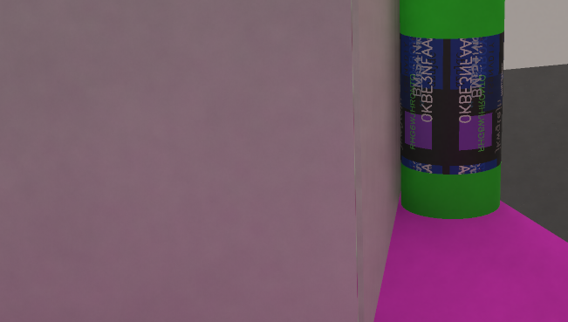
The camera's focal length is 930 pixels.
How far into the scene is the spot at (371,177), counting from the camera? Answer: around 58.3 cm
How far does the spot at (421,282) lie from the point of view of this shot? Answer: around 66.8 cm
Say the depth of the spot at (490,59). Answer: around 76.4 cm
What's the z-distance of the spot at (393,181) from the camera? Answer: around 77.3 cm
